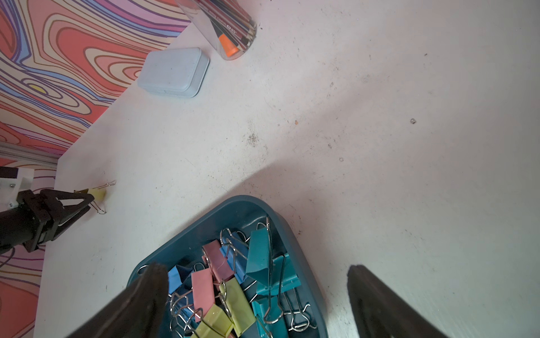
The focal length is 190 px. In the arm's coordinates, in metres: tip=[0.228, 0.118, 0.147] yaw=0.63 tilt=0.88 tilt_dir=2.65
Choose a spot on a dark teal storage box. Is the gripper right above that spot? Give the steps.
Dark teal storage box: pixel (239, 214)
Where the gripper would land: (320, 252)
Offset right in the picture ≈ -0.088 m
Offset up in the picture ≈ 0.041 m
Picture right, in the arm's axes = (cos(yaw), sin(yaw)) = (cos(0.63), sin(0.63)) = (0.808, 0.589)
Picture up, in the arm's axes = (-sin(yaw), cos(yaw)) = (-0.589, 0.808)
Move = offset right × picture right + offset up × picture up = -0.088 × (0.808, 0.589) + 0.041 × (-0.589, 0.808) = (-0.095, -0.019) m
New position = tip + move = (0.228, 0.118) + (-0.095, -0.019) = (0.133, 0.099) m
Distance to move = √((-0.095)² + (-0.019)²) = 0.097 m
Lined up (within 0.02 m)? 0.097 ≥ 0.02, so no
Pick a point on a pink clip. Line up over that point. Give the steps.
Pink clip: pixel (201, 277)
Where the gripper would land: (320, 252)
Offset right in the picture ≈ -0.152 m
Offset up in the picture ≈ -0.033 m
Picture right, in the arm's axes = (cos(yaw), sin(yaw)) = (cos(0.63), sin(0.63)) = (0.808, 0.589)
Picture up, in the arm's axes = (-sin(yaw), cos(yaw)) = (-0.589, 0.808)
Move = offset right × picture right + offset up × picture up = -0.152 × (0.808, 0.589) + (-0.033) × (-0.589, 0.808) = (-0.103, -0.116) m
New position = tip + move = (0.228, 0.118) + (-0.103, -0.116) = (0.125, 0.002) m
Distance to move = √((-0.103)² + (-0.116)²) = 0.155 m
Lined up to begin with (within 0.02 m)? 0.155 ≥ 0.02, so no
